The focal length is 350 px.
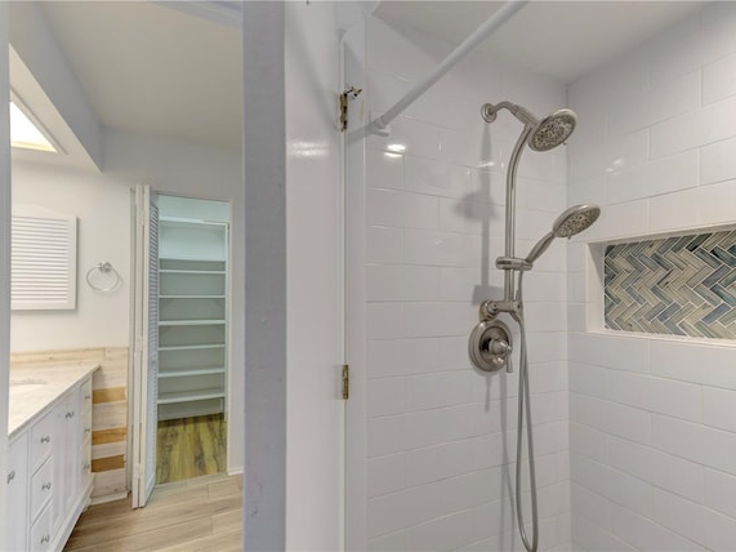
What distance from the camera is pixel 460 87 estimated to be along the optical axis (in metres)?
1.20

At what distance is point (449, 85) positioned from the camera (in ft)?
3.86

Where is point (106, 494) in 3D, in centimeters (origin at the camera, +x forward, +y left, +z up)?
(225, 167, -139)

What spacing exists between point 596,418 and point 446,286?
0.79 metres

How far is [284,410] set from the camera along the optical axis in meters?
0.35

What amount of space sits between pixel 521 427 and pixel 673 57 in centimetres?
132

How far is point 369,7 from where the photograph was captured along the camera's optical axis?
1.04 meters

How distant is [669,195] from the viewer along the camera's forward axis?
111 centimetres

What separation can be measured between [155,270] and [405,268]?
6.66 feet

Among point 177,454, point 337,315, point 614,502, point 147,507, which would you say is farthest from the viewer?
point 177,454

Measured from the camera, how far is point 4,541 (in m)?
1.25

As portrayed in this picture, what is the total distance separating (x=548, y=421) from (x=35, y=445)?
2128 mm

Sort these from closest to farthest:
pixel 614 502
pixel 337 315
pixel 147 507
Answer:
pixel 337 315 → pixel 614 502 → pixel 147 507

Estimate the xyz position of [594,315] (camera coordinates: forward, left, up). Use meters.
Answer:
(1.34, -0.89, -0.15)

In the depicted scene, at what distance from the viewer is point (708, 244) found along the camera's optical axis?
108 cm

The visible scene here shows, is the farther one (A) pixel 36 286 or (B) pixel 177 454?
(B) pixel 177 454

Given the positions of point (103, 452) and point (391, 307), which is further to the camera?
point (103, 452)

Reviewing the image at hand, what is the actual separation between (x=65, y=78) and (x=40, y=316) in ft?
4.80

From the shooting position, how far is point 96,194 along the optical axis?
2.35 m

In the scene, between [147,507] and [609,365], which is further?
[147,507]

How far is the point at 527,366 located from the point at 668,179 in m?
0.77

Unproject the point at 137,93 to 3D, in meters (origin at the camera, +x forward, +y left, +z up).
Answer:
(1.96, 1.28, 1.02)

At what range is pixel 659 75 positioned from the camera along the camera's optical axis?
45.1 inches
